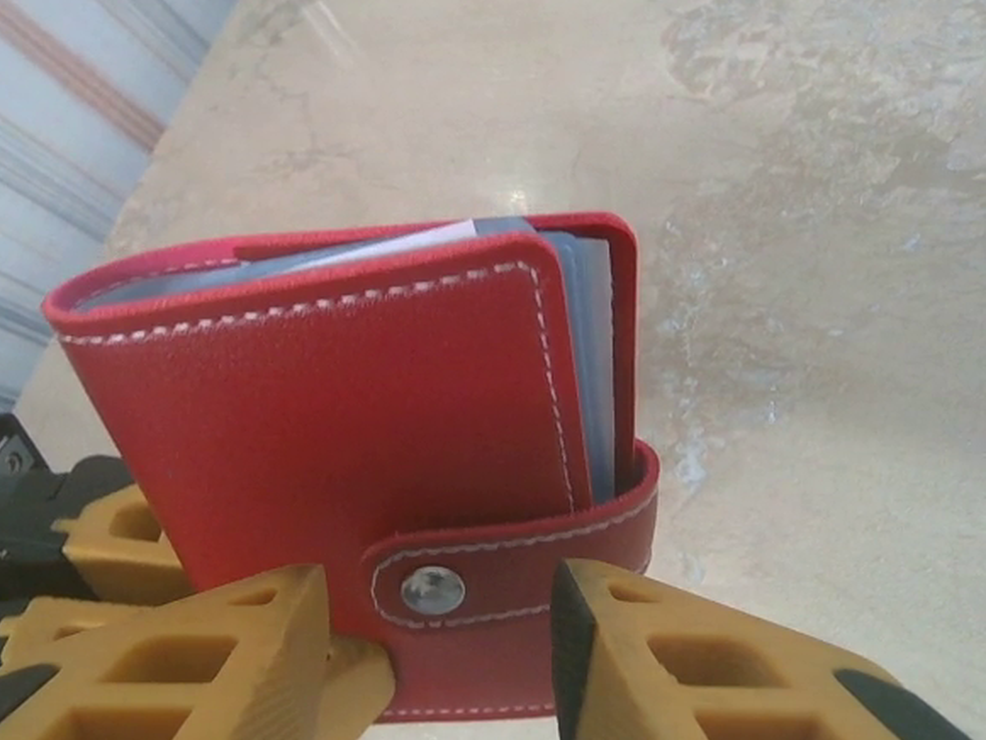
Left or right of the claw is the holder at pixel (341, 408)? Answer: left
